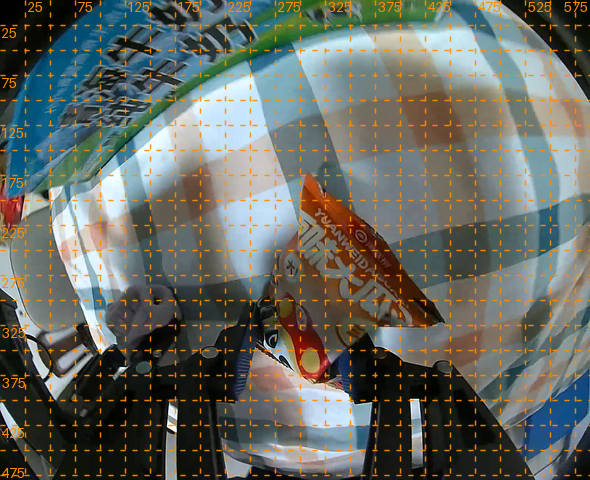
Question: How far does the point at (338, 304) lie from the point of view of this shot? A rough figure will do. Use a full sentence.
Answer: From where the picture was taken, the point at (338, 304) is about 0.08 meters away.

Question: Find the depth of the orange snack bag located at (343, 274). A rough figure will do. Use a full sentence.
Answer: Measured from the camera, the orange snack bag located at (343, 274) is 0.08 meters away.

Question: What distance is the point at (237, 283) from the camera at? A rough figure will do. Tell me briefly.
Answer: The scene depth at the point at (237, 283) is 0.13 meters.

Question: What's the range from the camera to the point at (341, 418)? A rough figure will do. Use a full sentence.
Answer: The point at (341, 418) appears at a camera distance of 0.14 meters.

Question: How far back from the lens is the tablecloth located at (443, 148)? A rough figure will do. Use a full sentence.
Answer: Seen from the camera, the tablecloth located at (443, 148) lies at a depth of 0.09 meters.

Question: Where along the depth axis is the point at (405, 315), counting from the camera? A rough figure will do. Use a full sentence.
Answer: The point at (405, 315) has a depth from the camera of 0.07 meters.

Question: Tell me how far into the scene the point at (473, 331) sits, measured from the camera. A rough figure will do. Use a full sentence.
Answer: Seen from the camera, the point at (473, 331) lies at a depth of 0.10 meters.

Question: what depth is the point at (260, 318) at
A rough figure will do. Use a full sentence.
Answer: Looking through the camera, the point at (260, 318) is about 0.11 meters away.

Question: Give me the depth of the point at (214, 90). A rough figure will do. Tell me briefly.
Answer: The scene depth at the point at (214, 90) is 0.11 meters.

